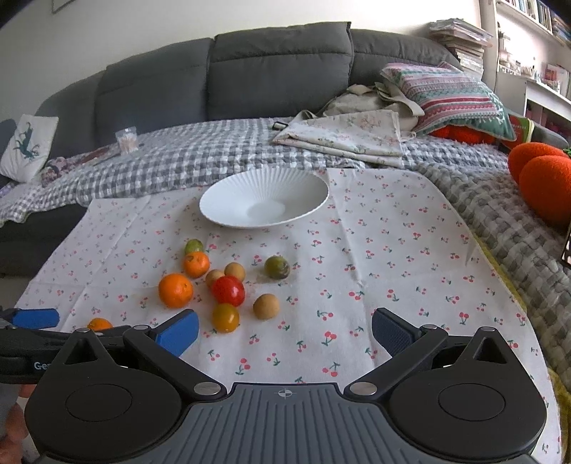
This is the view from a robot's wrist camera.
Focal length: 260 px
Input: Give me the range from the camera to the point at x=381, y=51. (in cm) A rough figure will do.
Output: 84 centimeters
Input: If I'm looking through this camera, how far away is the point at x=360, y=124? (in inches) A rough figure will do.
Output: 25 inches
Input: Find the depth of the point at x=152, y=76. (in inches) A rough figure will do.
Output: 35 inches
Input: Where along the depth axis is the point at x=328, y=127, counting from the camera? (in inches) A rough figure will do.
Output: 27 inches
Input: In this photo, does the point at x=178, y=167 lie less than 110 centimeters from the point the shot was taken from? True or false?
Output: true
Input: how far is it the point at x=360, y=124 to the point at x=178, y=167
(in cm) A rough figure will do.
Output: 48 centimeters
